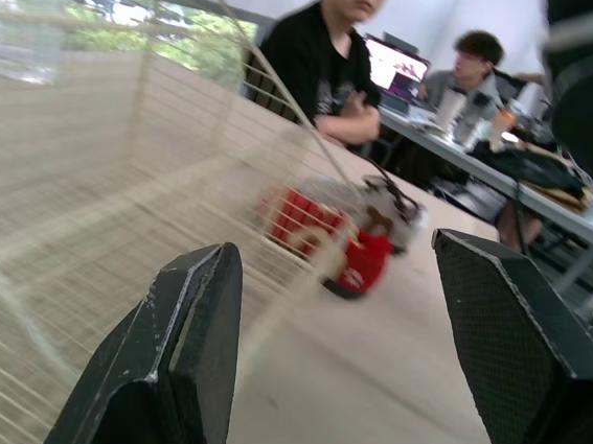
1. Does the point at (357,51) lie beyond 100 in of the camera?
No.
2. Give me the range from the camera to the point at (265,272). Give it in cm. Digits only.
38.8
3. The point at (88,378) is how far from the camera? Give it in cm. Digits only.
6.0
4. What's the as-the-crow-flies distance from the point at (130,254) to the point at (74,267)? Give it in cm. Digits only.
4.2
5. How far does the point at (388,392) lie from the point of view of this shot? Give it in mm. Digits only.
314
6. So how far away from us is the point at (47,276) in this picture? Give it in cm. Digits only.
27.8
